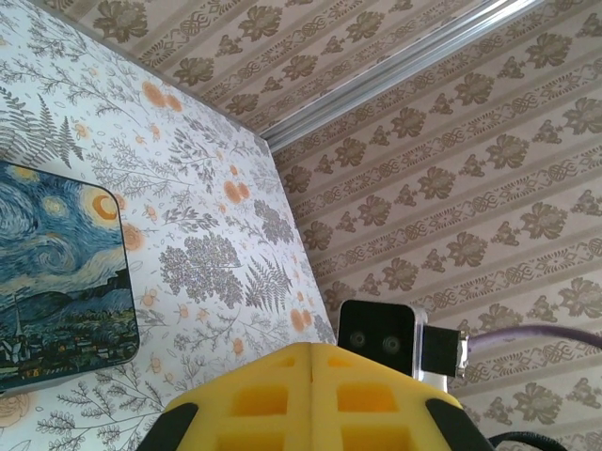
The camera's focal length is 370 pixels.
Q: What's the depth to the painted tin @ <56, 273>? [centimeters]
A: 21.5 cm
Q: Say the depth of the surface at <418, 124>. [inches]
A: 29.4 in
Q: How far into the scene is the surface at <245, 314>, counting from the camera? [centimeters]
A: 49.4 cm
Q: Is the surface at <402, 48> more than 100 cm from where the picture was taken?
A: No
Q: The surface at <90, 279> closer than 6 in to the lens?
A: No
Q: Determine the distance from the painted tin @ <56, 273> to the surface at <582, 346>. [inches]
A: 29.0 in
